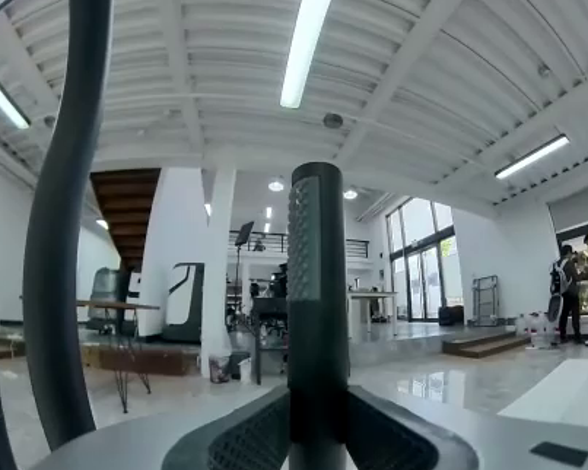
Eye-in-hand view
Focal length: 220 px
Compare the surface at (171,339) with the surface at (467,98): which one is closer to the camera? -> The surface at (467,98) is nearer the lens.
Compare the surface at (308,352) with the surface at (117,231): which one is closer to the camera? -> The surface at (308,352) is nearer the lens.
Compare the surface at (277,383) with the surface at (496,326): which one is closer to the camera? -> The surface at (277,383) is nearer the lens.
